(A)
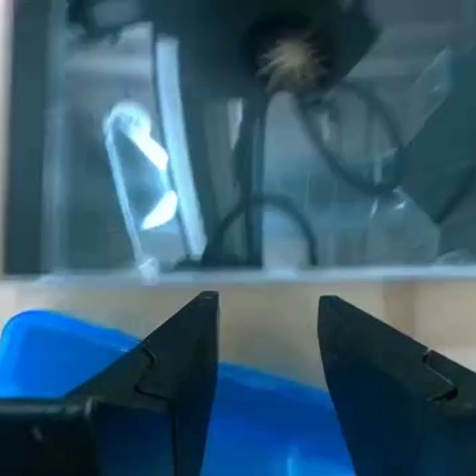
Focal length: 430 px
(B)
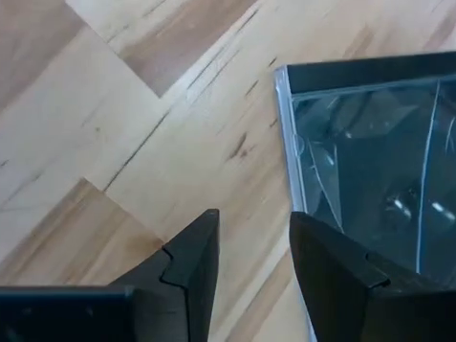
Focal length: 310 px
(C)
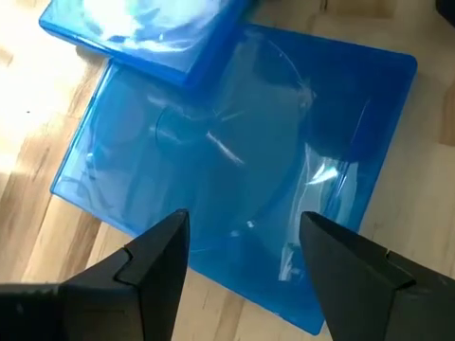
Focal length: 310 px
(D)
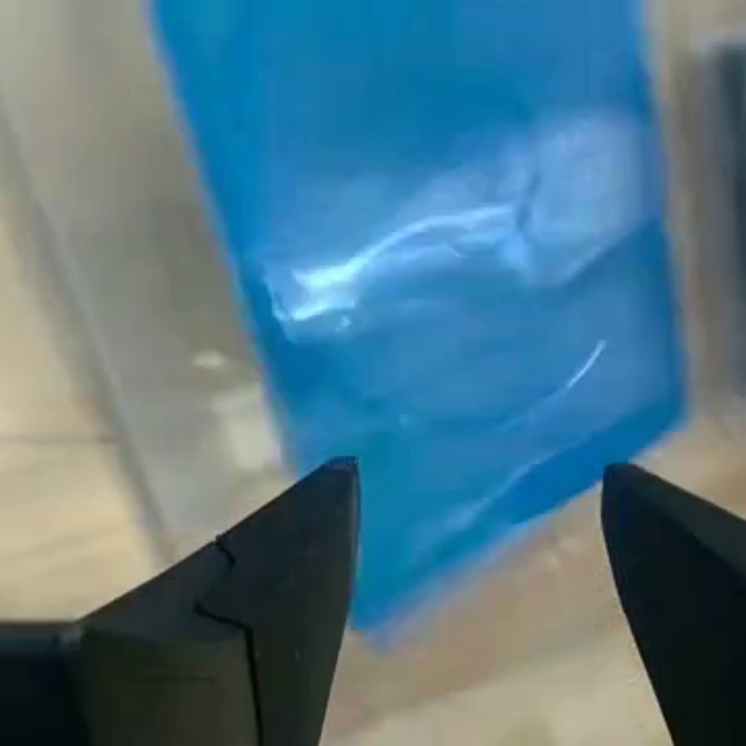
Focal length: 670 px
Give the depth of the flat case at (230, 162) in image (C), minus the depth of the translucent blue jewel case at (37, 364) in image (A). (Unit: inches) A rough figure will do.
2in

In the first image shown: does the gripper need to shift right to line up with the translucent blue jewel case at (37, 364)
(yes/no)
No

